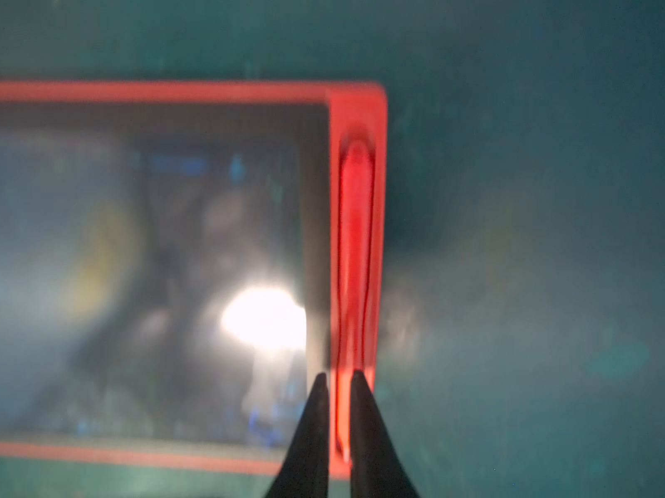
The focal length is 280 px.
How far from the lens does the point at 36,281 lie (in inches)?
4.00

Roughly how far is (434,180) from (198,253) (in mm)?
79

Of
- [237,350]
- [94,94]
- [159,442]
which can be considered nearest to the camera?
[94,94]

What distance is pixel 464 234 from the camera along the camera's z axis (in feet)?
0.287

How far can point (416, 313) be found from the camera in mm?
98

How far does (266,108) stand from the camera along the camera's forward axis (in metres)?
0.076

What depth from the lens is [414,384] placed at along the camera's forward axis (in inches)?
4.25

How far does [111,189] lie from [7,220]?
0.041 m

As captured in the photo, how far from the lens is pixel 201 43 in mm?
72

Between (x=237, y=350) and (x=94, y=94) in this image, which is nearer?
(x=94, y=94)

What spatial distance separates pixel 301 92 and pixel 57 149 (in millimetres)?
77

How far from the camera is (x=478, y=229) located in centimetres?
8.7

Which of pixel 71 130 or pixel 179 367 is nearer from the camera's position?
pixel 71 130

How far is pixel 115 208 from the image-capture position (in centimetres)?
9.0

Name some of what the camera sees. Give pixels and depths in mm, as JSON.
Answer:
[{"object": "writing tablet", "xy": [141, 91], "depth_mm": 76}]

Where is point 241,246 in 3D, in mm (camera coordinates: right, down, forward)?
(-30, -1, 92)

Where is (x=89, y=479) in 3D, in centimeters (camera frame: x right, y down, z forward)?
(-12.0, 10.6, 14.3)

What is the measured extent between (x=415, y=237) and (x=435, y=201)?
1.2 centimetres
